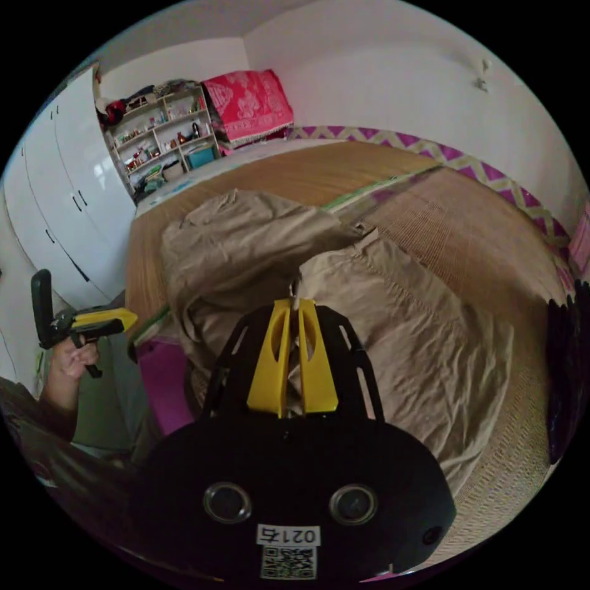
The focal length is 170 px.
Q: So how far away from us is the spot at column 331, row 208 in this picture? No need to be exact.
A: 41 centimeters
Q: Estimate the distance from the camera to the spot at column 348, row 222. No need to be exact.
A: 37 centimeters
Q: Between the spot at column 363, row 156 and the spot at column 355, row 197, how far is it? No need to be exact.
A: 68 centimeters
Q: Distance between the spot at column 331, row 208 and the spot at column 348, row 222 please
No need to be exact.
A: 7 centimeters
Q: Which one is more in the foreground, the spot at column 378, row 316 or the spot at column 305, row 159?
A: the spot at column 378, row 316
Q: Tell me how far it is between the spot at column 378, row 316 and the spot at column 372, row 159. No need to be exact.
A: 99 centimeters
